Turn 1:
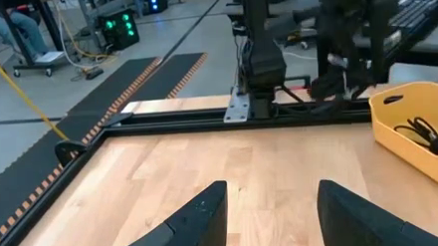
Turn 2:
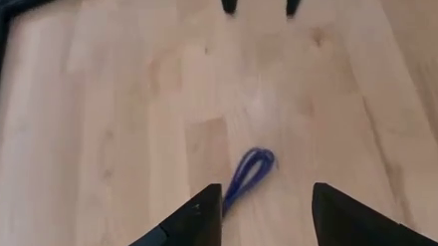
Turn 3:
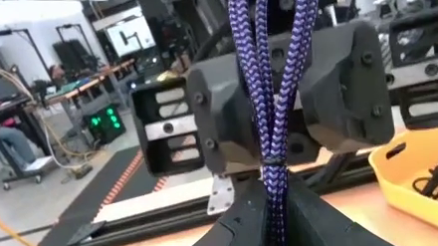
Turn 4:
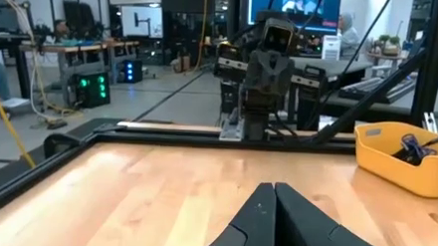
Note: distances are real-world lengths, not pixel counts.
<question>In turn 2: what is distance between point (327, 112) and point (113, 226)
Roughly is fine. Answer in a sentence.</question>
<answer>Going straight from point (327, 112) to point (113, 226) covers 25 cm.</answer>
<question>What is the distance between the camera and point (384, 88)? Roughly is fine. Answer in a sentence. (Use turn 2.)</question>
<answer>The camera is separated from point (384, 88) by 30 cm.</answer>
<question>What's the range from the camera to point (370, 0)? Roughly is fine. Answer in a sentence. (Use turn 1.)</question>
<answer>From where the picture was taken, point (370, 0) is about 29 cm away.</answer>
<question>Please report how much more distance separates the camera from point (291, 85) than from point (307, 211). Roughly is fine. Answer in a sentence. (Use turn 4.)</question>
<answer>The distance from the camera to point (291, 85) minus the distance to point (307, 211) comes out to 47 cm.</answer>
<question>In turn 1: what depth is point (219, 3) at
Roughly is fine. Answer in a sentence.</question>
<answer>The distance from the camera to point (219, 3) is 622 cm.</answer>
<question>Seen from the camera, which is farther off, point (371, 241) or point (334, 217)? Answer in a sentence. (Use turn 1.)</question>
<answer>Of point (371, 241) and point (334, 217), the camera is farther from point (334, 217).</answer>
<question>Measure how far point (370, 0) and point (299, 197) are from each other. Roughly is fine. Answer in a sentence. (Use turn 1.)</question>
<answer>Point (370, 0) and point (299, 197) are 30 cm apart.</answer>
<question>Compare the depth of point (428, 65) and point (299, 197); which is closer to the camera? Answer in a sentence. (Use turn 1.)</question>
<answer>Of point (428, 65) and point (299, 197), the shallower in depth is point (299, 197).</answer>
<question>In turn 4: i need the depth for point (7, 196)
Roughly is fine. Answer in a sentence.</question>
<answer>The range from the camera to point (7, 196) is 49 cm.</answer>
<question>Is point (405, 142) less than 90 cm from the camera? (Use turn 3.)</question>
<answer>Yes.</answer>
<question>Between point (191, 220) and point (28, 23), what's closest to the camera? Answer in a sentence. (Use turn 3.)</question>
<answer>Measured from the camera, the closer of point (191, 220) and point (28, 23) is point (191, 220).</answer>
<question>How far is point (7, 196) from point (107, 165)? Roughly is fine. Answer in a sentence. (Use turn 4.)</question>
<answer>The 3D distance between point (7, 196) and point (107, 165) comes to 18 cm.</answer>
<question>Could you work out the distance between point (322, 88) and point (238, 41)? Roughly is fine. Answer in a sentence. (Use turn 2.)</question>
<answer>The straight-line distance between point (322, 88) and point (238, 41) is 12 cm.</answer>
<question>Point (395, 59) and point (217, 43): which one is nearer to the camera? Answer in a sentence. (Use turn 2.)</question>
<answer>Measured from the camera, the closer of point (395, 59) and point (217, 43) is point (395, 59).</answer>
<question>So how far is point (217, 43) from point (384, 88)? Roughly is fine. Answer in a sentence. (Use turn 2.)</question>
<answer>The direct distance between point (217, 43) and point (384, 88) works out to 19 cm.</answer>
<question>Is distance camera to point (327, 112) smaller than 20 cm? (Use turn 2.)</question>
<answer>No.</answer>
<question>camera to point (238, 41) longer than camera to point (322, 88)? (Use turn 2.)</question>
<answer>Yes.</answer>
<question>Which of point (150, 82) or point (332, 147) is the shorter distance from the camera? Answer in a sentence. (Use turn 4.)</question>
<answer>Of point (332, 147) and point (150, 82), the one nearer the lens is point (332, 147).</answer>
